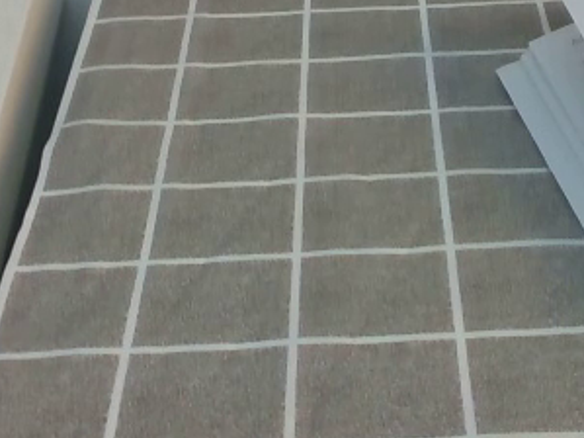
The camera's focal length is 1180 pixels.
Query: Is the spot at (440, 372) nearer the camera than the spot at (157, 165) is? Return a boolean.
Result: true
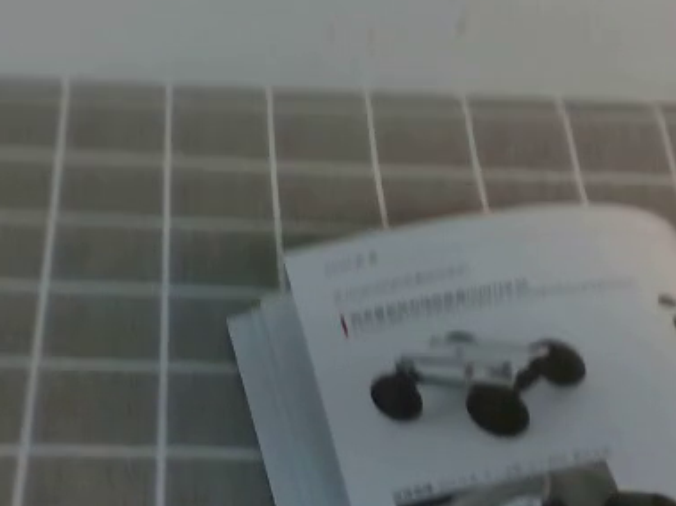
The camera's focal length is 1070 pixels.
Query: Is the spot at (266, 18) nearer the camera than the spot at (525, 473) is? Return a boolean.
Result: false
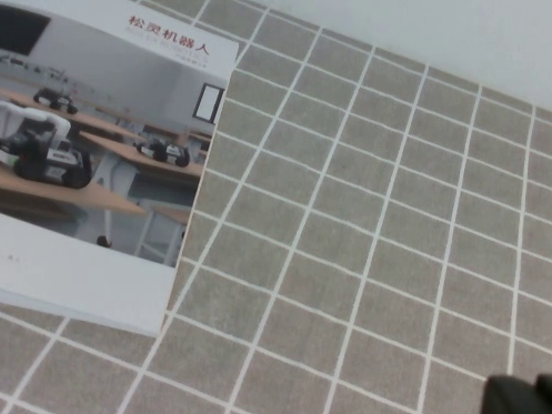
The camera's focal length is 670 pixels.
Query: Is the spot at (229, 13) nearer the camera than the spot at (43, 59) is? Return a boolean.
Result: false
